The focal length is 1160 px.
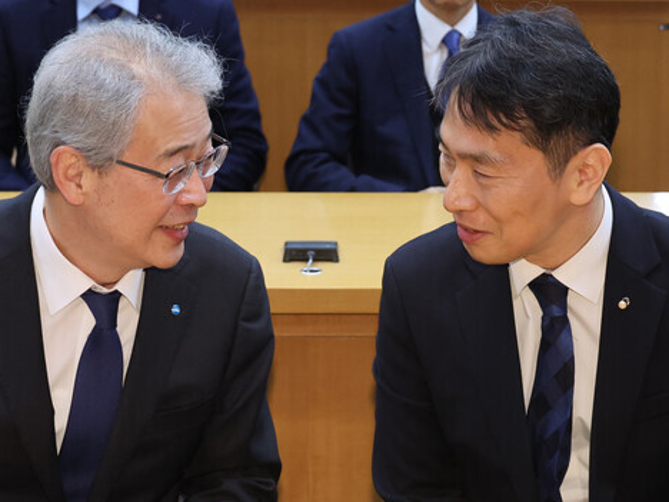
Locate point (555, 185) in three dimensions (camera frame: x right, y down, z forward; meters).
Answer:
(0.32, -0.10, 1.68)

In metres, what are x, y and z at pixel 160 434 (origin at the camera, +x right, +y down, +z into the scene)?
(-0.27, 0.29, 1.81)

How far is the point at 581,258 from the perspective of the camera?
1789mm

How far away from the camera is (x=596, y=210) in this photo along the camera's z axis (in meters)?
1.80

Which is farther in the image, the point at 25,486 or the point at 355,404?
the point at 355,404

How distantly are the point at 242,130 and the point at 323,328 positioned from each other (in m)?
1.29

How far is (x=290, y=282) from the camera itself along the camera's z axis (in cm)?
224

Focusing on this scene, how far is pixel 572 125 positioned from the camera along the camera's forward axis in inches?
64.9

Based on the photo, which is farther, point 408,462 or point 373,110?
point 373,110

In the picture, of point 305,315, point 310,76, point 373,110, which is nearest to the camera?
point 305,315

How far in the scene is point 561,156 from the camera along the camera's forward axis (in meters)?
1.66

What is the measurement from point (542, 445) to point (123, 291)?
699 mm

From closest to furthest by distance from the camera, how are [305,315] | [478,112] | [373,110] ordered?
[478,112] < [305,315] < [373,110]

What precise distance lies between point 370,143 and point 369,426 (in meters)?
1.28

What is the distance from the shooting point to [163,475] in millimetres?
1855

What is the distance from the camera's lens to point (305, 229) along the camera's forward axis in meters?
2.61

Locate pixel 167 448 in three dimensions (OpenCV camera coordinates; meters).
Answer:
(-0.26, 0.31, 1.83)

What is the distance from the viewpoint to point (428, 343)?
1820mm

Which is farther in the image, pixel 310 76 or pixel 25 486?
pixel 310 76

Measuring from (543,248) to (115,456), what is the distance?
2.41 ft

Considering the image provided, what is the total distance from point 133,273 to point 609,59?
8.32 ft

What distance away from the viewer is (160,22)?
10.9ft

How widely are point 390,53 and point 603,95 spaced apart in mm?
1749
